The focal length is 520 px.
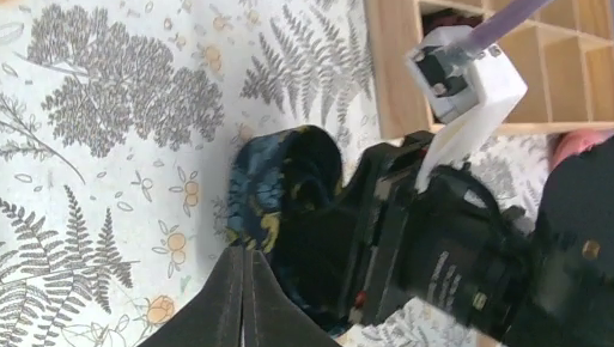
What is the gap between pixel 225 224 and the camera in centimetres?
34.7

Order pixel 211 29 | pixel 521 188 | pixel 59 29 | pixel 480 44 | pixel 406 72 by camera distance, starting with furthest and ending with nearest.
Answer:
pixel 521 188 > pixel 406 72 > pixel 211 29 > pixel 59 29 > pixel 480 44

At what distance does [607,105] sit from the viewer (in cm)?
72.5

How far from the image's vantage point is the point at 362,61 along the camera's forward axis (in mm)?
462

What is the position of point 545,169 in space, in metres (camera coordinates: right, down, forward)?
(0.295, -0.004, 0.673)

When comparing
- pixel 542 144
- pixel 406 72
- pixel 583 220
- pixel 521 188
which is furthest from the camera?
pixel 542 144

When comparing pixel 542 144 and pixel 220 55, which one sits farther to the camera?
pixel 542 144

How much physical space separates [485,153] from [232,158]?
333 mm

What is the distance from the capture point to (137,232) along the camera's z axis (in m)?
0.304

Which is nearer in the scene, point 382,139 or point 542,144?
point 382,139

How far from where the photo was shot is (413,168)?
0.257 meters

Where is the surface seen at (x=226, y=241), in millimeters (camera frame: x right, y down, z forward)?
(-55, 46, 346)

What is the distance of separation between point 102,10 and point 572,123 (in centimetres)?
52.7

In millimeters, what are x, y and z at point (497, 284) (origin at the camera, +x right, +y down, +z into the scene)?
(84, 50, 236)

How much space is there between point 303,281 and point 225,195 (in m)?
0.084

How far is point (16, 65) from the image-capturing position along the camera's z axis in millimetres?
268

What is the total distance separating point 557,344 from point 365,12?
0.335 meters

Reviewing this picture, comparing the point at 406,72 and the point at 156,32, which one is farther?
the point at 406,72

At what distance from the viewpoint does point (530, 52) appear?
58.5 centimetres

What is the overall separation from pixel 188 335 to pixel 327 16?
39.1cm

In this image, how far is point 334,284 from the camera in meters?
0.293

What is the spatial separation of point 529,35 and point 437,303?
1.410 ft

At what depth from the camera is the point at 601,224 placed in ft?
0.553
